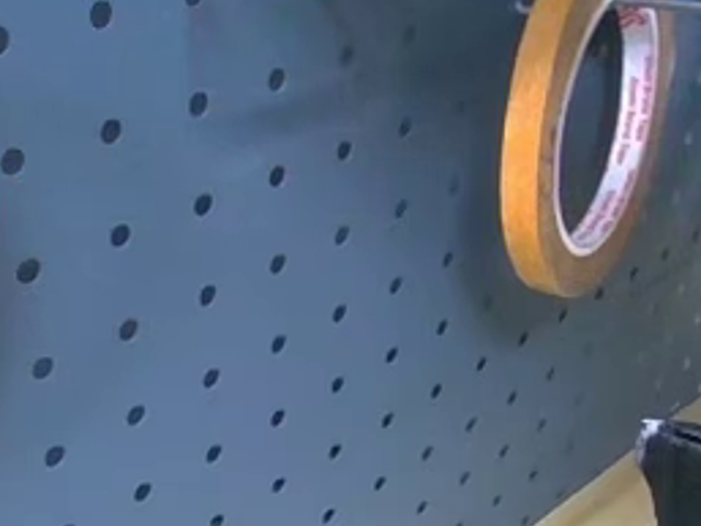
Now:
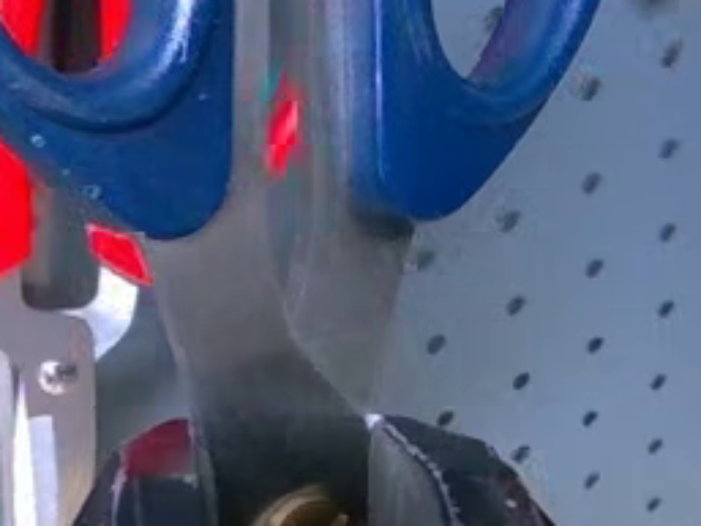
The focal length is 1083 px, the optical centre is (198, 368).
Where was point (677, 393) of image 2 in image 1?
out of view
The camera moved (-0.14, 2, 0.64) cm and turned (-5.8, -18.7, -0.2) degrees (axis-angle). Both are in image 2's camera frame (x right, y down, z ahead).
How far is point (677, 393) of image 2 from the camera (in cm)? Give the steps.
In image 1: out of view, so can't triangulate
Estimated depth ≈ 34.9 cm
